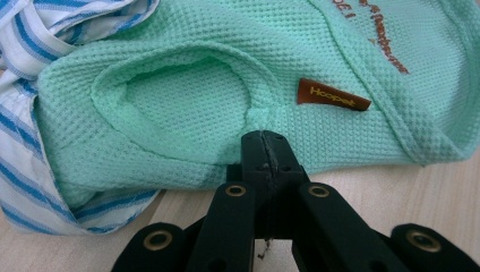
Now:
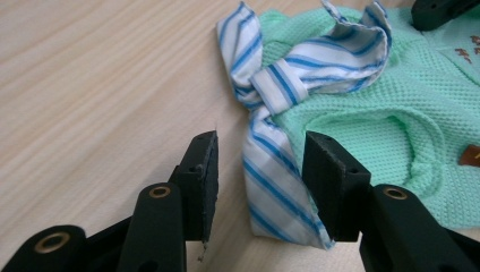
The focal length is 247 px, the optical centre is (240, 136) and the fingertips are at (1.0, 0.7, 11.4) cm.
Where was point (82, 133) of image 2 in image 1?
out of view
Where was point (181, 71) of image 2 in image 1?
out of view
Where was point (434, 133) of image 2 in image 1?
[259, 69]
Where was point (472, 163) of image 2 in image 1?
[311, 100]
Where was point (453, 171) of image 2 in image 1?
[290, 113]
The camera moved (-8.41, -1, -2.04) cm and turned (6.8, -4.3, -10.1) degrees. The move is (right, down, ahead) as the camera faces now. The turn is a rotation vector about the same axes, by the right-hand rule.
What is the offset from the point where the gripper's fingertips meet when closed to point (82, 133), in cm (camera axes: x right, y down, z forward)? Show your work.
In image 1: out of view, so can't triangulate
Depth by eye ~ 12.8 cm
Right of the camera = (x - centre x) * depth / focal length = (82 - 240) * 12.8 / 247 = -8.2 cm
Down from the camera = (y - centre y) * depth / focal length = (133 - 136) * 12.8 / 247 = -0.2 cm
Offset = (right, down, depth) - fingertips = (-8.2, -0.2, 12.8) - (1.0, 0.7, 11.4) = (-9.2, -0.9, 1.4) cm
Between the fingers? no
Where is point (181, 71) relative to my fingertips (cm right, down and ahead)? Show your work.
In image 1: out of view, so can't triangulate
Depth by eye ~ 15.0 cm
Right of the camera = (x - centre x) * depth / focal length = (181 - 240) * 15.0 / 247 = -3.6 cm
Down from the camera = (y - centre y) * depth / focal length = (71 - 136) * 15.0 / 247 = -3.9 cm
Offset = (right, down, depth) - fingertips = (-3.6, -3.9, 15.0) - (1.0, 0.7, 11.4) = (-4.6, -4.6, 3.6) cm
Between the fingers? no
